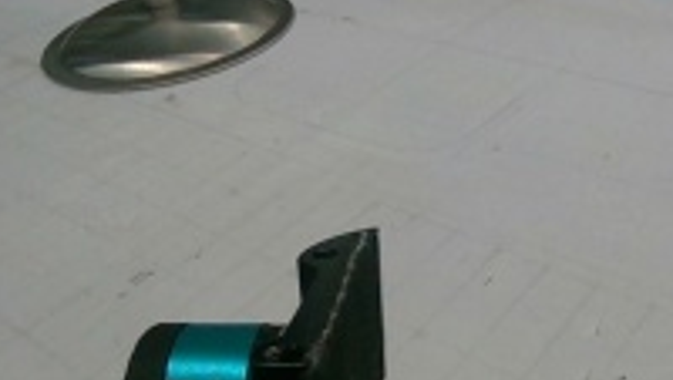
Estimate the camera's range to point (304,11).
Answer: 47.6 cm.
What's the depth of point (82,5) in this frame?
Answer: 54.9 cm.
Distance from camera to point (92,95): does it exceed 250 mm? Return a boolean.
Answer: True
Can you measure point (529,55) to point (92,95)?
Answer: 23.2 cm.
